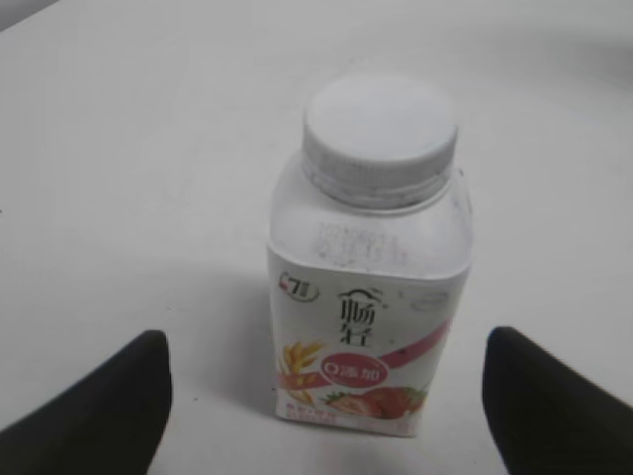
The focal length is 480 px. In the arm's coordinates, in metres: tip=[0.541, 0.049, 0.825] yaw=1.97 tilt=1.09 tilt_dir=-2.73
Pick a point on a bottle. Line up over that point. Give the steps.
Bottle: at (368, 317)
Going straight down, the gripper lands at: (331, 454)
Error right in the image ≈ 0.011 m
Error up in the image ≈ 0.013 m
Image right, in the arm's axes = (cos(yaw), sin(yaw)) = (cos(1.97), sin(1.97)) = (-0.389, 0.921)
Image up, in the arm's axes = (-sin(yaw), cos(yaw)) = (-0.921, -0.389)
Move = error right × image right + error up × image up = 0.011 × (-0.389, 0.921) + 0.013 × (-0.921, -0.389) = (-0.016, 0.005) m
Target = tip + move = (0.541, 0.049) + (-0.016, 0.005) = (0.525, 0.054) m
Distance to move = √((-0.016)² + 0.005²) = 0.017 m
Already lined up (within 0.02 m)? 0.017 < 0.02, so yes
